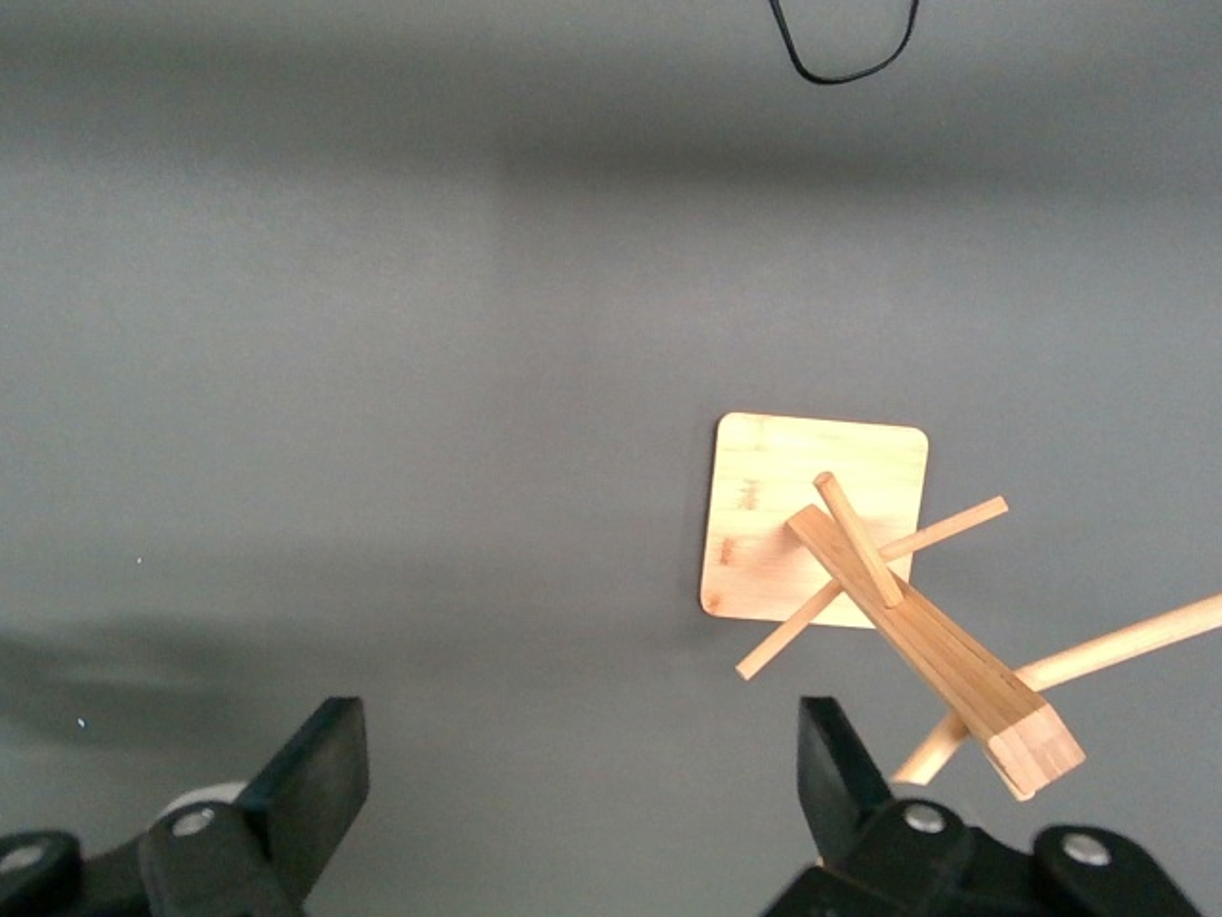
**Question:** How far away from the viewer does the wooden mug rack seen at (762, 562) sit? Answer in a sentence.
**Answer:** Along the camera's viewing axis, the wooden mug rack seen at (762, 562) is 587mm out.

